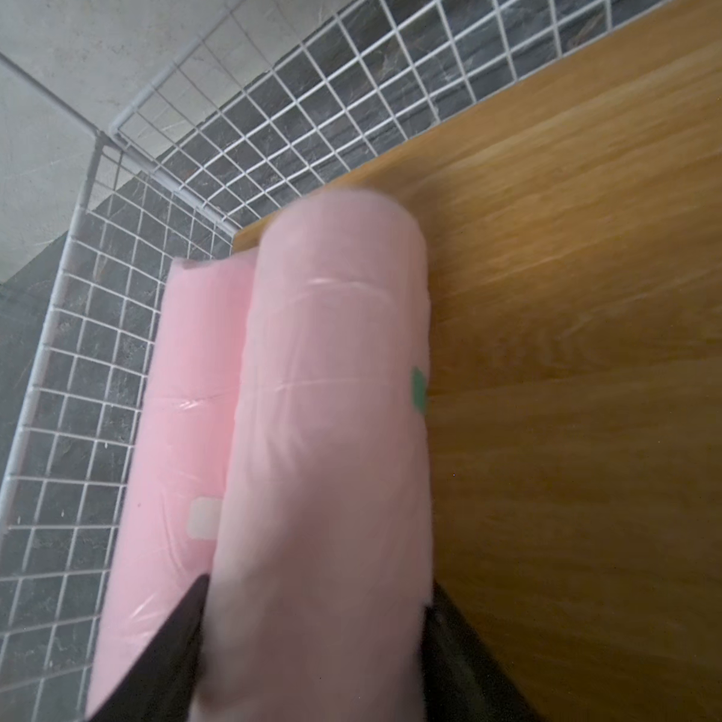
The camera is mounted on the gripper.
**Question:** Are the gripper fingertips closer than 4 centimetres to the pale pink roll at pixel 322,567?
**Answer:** yep

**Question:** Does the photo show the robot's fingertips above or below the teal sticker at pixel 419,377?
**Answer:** below

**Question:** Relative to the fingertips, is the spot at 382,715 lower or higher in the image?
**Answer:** lower

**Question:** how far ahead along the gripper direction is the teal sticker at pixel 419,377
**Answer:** approx. 2.2 centimetres

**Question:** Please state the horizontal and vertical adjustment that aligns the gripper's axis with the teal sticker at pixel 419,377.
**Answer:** 2.3 centimetres to the right and 4.2 centimetres up

